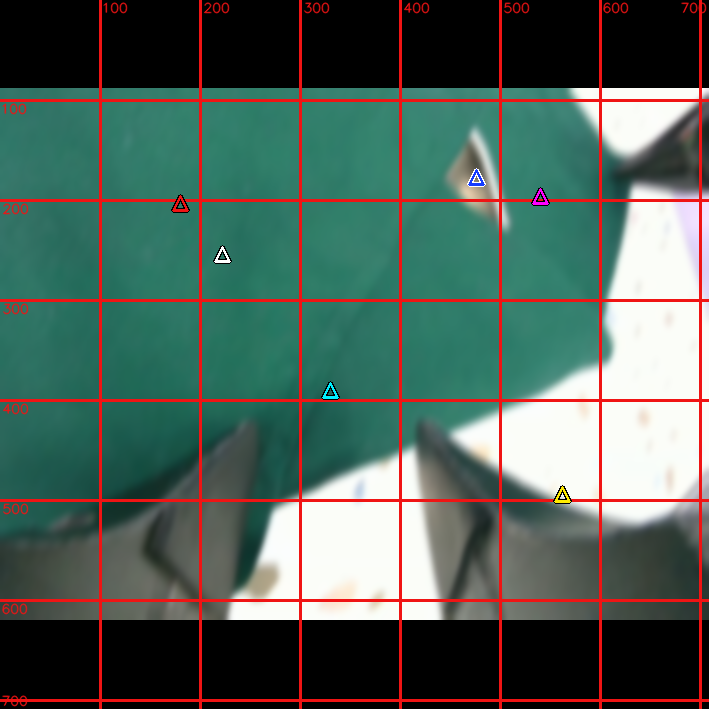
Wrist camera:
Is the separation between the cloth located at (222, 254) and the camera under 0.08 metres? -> no
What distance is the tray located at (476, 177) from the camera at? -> 0.252 metres
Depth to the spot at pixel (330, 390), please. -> 0.183 metres
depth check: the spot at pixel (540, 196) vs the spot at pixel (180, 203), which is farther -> the spot at pixel (540, 196)
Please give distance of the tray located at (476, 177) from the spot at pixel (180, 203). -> 0.174 metres
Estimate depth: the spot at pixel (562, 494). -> 0.312 metres
